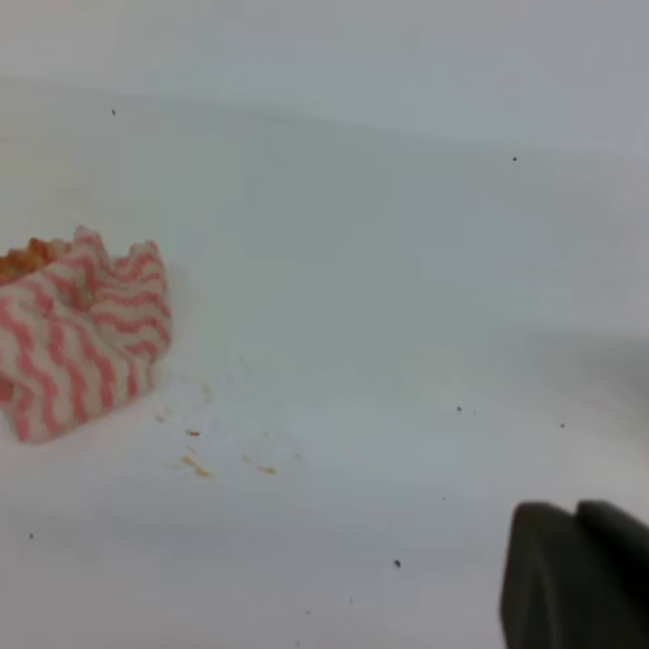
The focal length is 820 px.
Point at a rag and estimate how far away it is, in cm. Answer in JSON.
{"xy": [68, 330], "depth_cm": 33.5}
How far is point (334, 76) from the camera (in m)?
0.562
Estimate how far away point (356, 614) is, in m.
0.292
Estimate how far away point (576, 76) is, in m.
0.573
